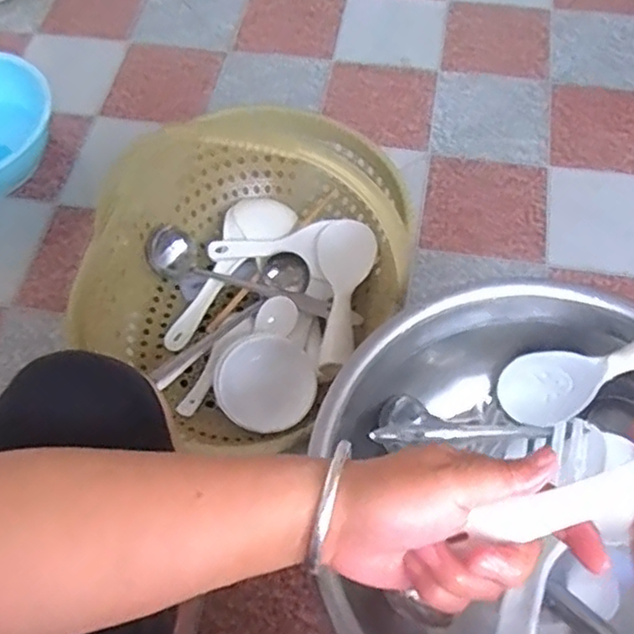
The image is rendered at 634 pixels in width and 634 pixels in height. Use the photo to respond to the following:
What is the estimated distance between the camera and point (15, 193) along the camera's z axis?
1.045 metres

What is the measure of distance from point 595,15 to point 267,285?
0.871 m

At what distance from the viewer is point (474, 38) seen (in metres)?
1.168

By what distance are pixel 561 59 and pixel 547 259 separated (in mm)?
408

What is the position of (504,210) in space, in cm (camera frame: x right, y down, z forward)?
(28.3, -16.0, 99.3)

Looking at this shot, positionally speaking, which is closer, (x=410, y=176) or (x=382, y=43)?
(x=410, y=176)

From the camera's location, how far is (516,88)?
3.641 feet

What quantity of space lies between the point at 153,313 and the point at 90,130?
0.466 meters

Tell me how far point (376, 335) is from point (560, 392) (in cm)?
18.3

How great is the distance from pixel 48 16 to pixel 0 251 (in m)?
0.490

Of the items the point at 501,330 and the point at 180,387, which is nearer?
the point at 501,330

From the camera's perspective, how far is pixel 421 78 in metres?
1.122

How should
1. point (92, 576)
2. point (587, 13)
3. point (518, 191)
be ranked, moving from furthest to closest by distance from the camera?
point (587, 13) → point (518, 191) → point (92, 576)

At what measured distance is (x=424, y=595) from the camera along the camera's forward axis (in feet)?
1.069

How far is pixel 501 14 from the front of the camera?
1.195 meters

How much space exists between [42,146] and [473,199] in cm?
66.8

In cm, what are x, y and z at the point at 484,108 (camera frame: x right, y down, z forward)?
(27.7, -34.5, 109.0)

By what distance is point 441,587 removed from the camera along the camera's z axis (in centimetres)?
32.0

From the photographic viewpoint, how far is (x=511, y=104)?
1.094 meters

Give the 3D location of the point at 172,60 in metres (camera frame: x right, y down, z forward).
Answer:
(-0.253, -0.448, 1.150)

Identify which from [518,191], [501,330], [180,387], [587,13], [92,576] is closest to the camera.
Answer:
[92,576]

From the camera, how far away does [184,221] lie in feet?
2.578

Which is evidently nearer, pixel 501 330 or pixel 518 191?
pixel 501 330
